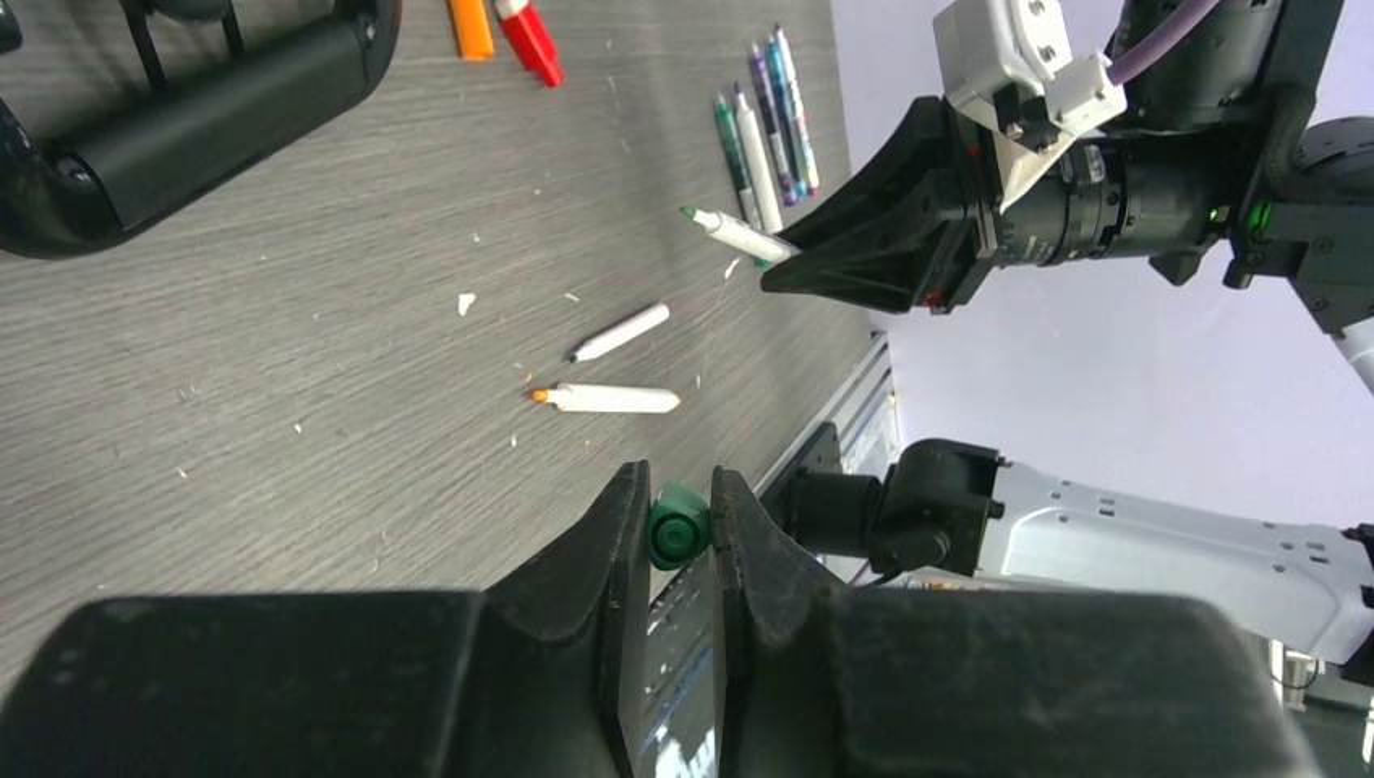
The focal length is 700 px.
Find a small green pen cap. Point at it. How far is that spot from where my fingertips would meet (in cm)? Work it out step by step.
Where the fingertips would meet: pixel (675, 477), depth ≈ 14.9 cm
Small green pen cap: pixel (679, 525), depth ≈ 12.5 cm
Forward = object depth - fingertip depth = 12.5 - 14.9 = -2.4 cm
Right of the fingertips ≈ 0.1 cm
Down from the fingertips ≈ 0.6 cm
Distance = √(forward² + right² + down²) = √((-2.4)² + 0.1² + 0.6²) = 2.5 cm
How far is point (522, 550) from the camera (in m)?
0.307
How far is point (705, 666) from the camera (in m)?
0.435
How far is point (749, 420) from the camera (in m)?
0.497
